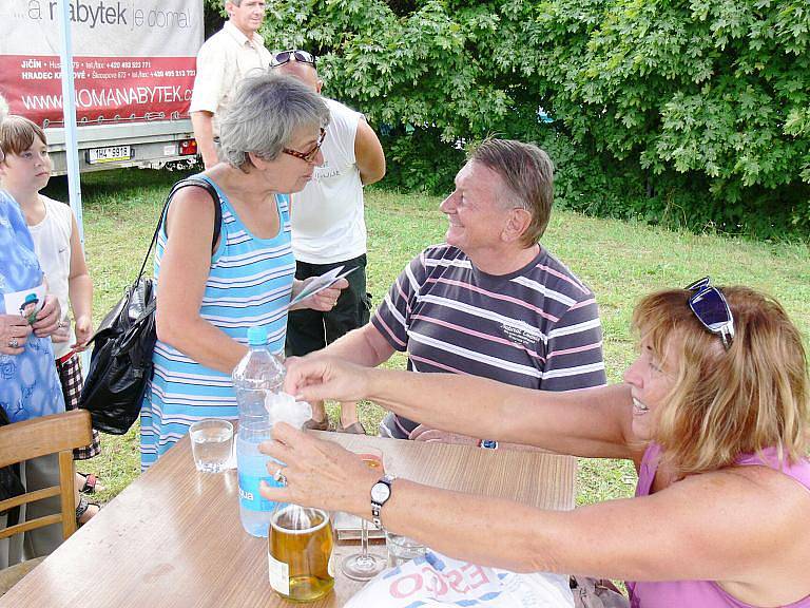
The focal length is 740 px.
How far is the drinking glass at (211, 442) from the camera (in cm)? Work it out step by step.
Opposite edges: (211, 418), (211, 473)
Actual size ≈ 13.4 cm
Size in the image = 473 − 418 = 55 px
Distance from the camera = focal length × actual size ÷ size in the image = 740 × 13.4 ÷ 55 = 180.3 cm
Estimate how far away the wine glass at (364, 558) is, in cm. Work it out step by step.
Opposite edges: (377, 455), (359, 581)
Actual size ≈ 25.5 cm
Size in the image = √((377 − 359)² + (581 − 455)²) = 127 px
Distance from the camera = focal length × actual size ÷ size in the image = 740 × 25.5 ÷ 127 = 148.6 cm
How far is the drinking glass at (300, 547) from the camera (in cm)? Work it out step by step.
Opposite edges: (299, 506), (299, 602)
Actual size ≈ 17.2 cm
Size in the image = 602 − 506 = 96 px
Distance from the camera = focal length × actual size ÷ size in the image = 740 × 17.2 ÷ 96 = 132.6 cm
